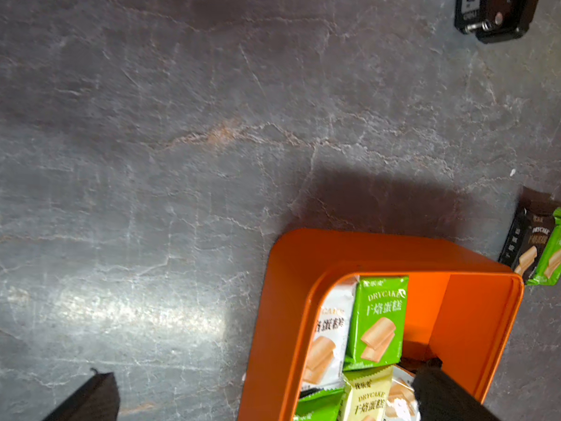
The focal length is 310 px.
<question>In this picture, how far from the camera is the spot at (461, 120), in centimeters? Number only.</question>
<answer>25.0</answer>
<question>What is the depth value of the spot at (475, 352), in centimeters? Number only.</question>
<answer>27.2</answer>
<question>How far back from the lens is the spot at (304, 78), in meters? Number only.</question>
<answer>0.186</answer>
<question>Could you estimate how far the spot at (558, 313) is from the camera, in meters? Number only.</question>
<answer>0.413</answer>
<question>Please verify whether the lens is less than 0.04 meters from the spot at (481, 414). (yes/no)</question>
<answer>No</answer>
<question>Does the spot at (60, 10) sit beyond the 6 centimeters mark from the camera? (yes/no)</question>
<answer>Yes</answer>
